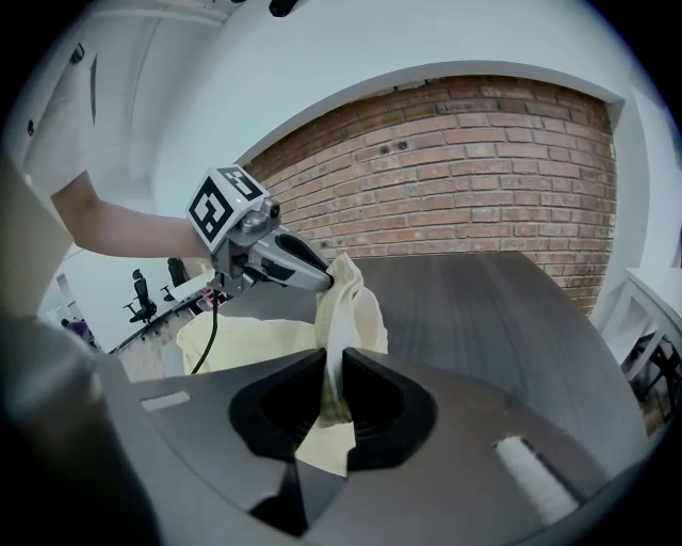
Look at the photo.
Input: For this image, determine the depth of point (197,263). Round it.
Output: 202 cm
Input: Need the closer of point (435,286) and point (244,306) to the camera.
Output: point (435,286)
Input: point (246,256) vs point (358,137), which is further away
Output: point (358,137)
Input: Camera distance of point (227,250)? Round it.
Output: 14 cm
